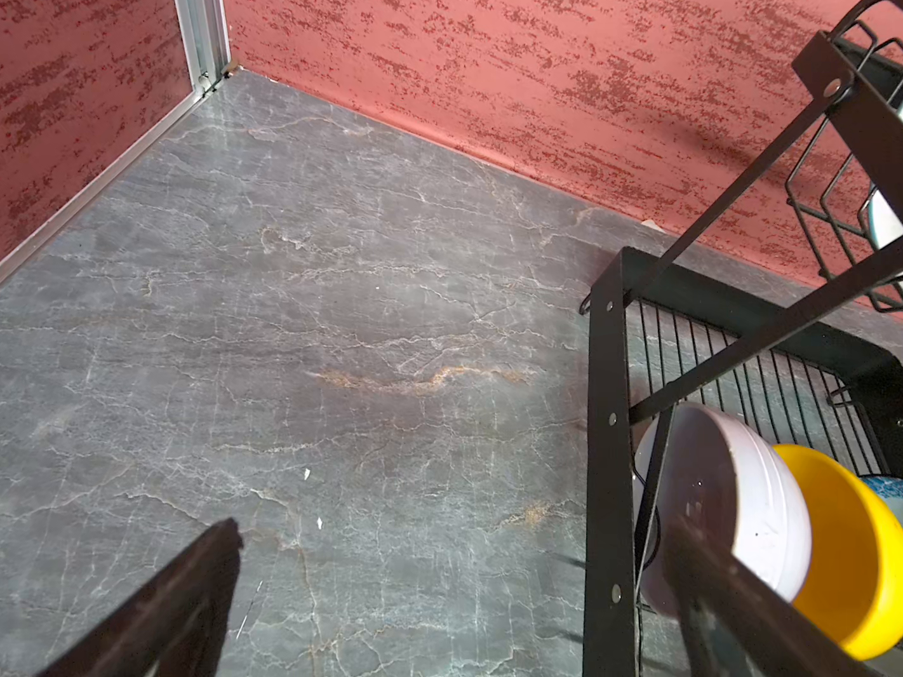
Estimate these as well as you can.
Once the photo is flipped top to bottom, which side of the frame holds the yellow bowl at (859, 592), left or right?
Right
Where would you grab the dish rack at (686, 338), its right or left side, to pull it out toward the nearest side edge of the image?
Right
